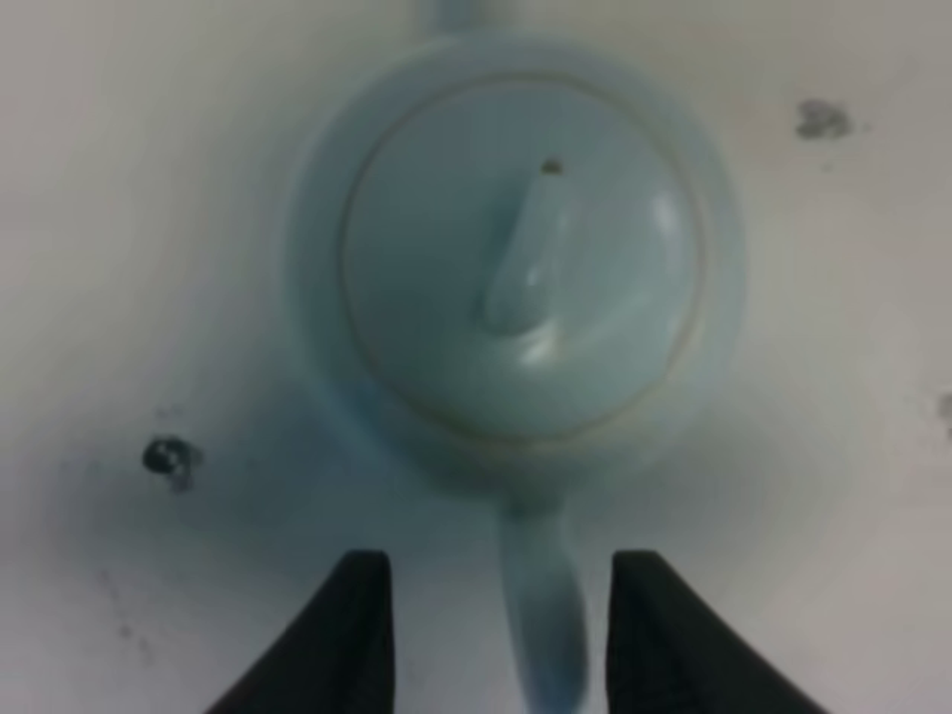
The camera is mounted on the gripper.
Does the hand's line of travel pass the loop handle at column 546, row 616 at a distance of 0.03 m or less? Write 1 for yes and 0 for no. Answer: 0
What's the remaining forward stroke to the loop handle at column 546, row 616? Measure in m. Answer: 0.055 m
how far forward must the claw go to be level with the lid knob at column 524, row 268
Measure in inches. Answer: 3.2 in
